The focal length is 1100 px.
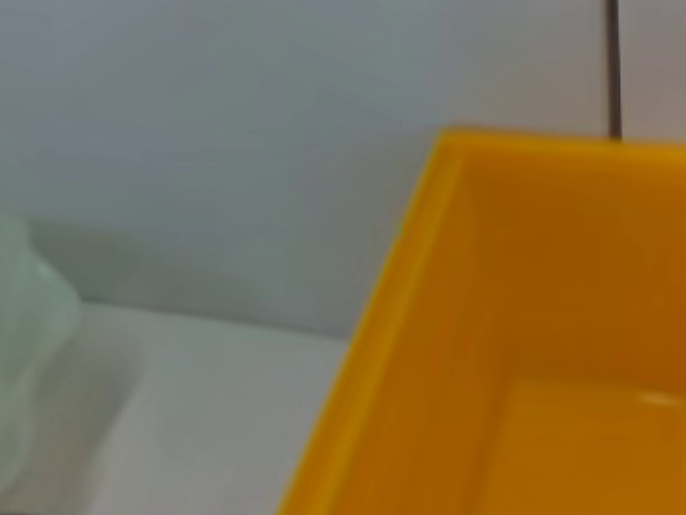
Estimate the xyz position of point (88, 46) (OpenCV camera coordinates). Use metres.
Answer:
(-0.095, -0.079, 0.418)

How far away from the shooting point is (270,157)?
1.402 feet

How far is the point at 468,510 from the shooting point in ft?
1.33

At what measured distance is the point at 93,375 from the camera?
1.636 ft

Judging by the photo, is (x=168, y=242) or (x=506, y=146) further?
(x=168, y=242)

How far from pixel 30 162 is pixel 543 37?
24.4cm

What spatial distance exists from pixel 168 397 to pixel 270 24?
18.0cm

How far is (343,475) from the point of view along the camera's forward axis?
0.29 meters

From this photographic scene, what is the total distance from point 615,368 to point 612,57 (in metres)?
0.14

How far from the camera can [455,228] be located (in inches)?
14.77

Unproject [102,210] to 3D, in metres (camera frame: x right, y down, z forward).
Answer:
(-0.104, -0.021, 0.488)

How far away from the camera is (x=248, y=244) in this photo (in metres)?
0.47

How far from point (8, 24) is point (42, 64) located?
0.063ft

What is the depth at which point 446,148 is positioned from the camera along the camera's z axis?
15.13 inches

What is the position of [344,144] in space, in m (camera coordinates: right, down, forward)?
(0.001, -0.042, 0.408)

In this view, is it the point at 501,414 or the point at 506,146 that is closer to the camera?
the point at 506,146

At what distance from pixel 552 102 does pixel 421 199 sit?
0.177ft

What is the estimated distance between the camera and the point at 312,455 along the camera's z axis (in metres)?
0.29

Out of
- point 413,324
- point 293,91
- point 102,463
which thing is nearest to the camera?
point 413,324

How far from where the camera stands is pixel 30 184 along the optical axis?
19.45 inches

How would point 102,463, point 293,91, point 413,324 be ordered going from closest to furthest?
point 413,324 → point 293,91 → point 102,463

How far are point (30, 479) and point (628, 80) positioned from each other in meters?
0.28
